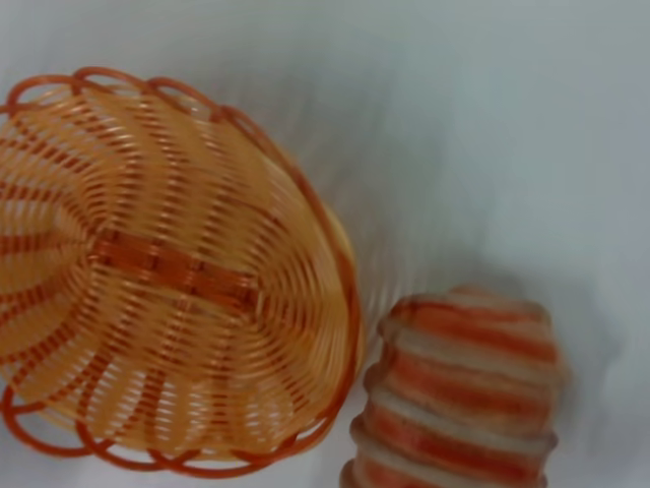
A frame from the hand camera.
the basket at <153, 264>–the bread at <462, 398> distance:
13.4 centimetres
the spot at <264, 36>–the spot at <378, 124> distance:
6.1 centimetres
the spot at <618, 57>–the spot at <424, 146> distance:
6.8 centimetres
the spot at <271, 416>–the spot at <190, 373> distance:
4.3 centimetres
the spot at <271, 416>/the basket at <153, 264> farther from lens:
The basket at <153, 264>
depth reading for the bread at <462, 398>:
18.5 centimetres
